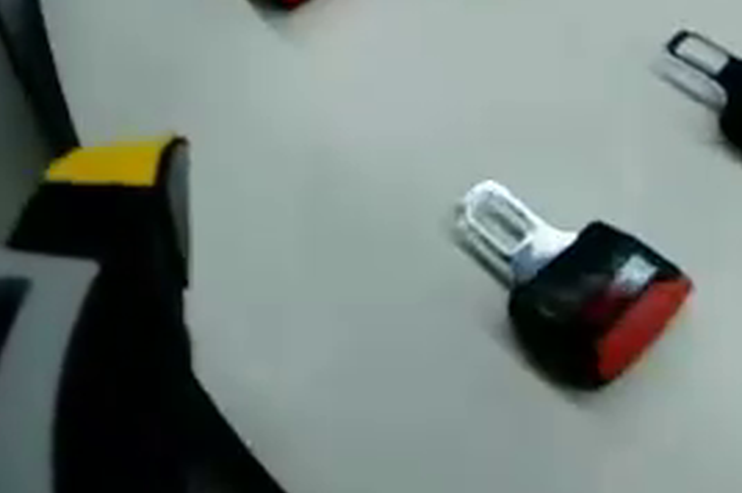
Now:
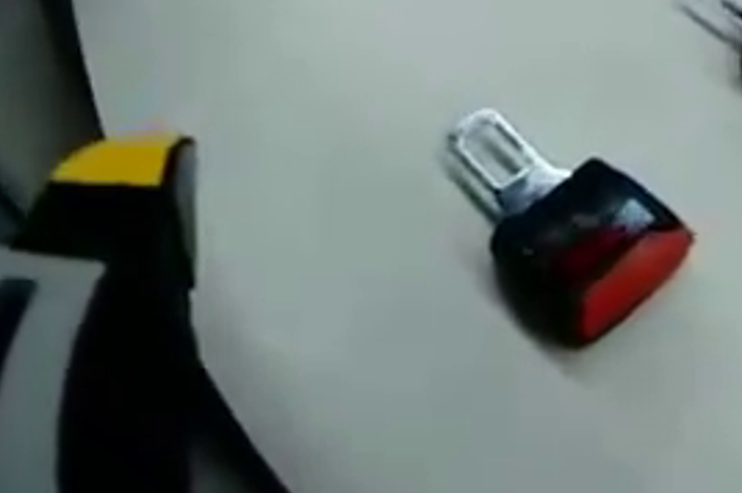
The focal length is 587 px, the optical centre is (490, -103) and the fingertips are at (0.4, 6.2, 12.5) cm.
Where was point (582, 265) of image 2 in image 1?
[594, 317]
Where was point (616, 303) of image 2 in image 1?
[626, 348]
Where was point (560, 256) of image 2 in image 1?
[574, 310]
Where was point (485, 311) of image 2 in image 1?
[506, 365]
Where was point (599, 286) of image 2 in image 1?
[611, 334]
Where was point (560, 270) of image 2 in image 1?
[576, 322]
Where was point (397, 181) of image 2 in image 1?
[409, 253]
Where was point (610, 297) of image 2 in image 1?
[621, 343]
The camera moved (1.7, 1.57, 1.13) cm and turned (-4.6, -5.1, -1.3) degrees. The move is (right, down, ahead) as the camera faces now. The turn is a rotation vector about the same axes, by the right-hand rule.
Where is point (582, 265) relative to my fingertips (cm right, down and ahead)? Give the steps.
Same point in image 1: (594, 317)
Lens distortion: too large to triangulate
Depth ≈ 13.8 cm
Right of the camera ≈ 2.5 cm
Down from the camera ≈ 10.2 cm
From the fingertips = (right, down, depth) − fingertips = (2.5, 10.2, 13.8) − (0.4, 6.2, 12.5) = (2.1, 4.0, 1.3) cm
If I closed now, would that point be between the fingertips? no
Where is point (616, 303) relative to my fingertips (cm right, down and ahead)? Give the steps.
Same point in image 1: (626, 348)
Lens distortion: too large to triangulate
Depth ≈ 13.3 cm
Right of the camera ≈ 3.5 cm
Down from the camera ≈ 11.4 cm
From the fingertips = (right, down, depth) − fingertips = (3.5, 11.4, 13.3) − (0.4, 6.2, 12.5) = (3.1, 5.2, 0.8) cm
If I closed now, would that point be between the fingertips? no
